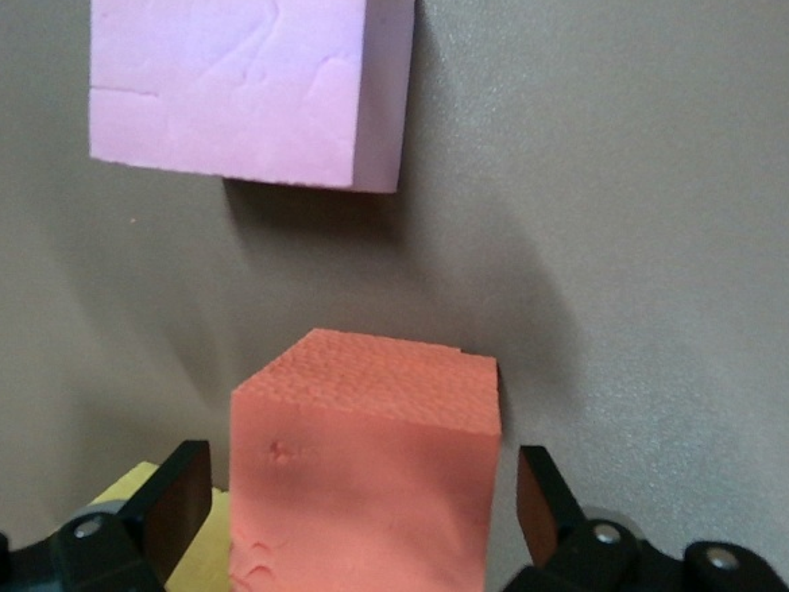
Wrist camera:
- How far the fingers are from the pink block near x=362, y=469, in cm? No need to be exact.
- About 6 centimetres.
